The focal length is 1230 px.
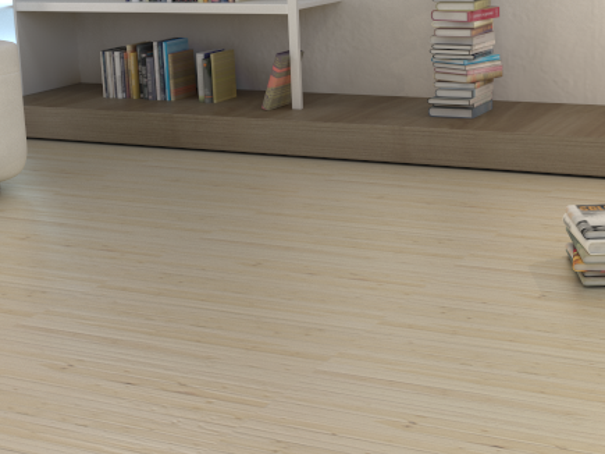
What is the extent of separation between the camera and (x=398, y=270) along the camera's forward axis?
3641 mm

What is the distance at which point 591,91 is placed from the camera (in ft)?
17.4

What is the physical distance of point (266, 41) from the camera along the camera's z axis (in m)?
6.02

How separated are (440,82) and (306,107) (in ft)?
2.21

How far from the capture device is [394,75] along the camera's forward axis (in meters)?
5.73

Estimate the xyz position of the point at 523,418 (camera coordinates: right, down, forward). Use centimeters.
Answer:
(47, 40, 259)

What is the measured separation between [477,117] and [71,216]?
1.74 metres

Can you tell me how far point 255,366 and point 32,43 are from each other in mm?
3747

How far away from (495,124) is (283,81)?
41.7 inches

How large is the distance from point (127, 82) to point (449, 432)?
3.82m

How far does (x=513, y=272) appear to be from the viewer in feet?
11.7

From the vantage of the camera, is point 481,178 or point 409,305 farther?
point 481,178

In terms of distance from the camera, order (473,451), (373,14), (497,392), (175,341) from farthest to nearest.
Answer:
(373,14), (175,341), (497,392), (473,451)

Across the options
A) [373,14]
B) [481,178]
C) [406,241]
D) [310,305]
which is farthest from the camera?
[373,14]

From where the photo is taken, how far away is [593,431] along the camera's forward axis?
252cm

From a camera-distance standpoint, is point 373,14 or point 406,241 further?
point 373,14

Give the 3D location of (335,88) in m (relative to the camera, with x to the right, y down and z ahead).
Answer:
(0.16, -0.67, 5.90)

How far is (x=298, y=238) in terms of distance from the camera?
4031mm

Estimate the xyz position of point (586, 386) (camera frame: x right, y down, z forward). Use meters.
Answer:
(0.63, 0.35, 2.74)

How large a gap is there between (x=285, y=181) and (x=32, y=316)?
5.43 feet

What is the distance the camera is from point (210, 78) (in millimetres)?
5752

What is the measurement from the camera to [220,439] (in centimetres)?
257

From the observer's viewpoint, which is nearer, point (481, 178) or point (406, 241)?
point (406, 241)
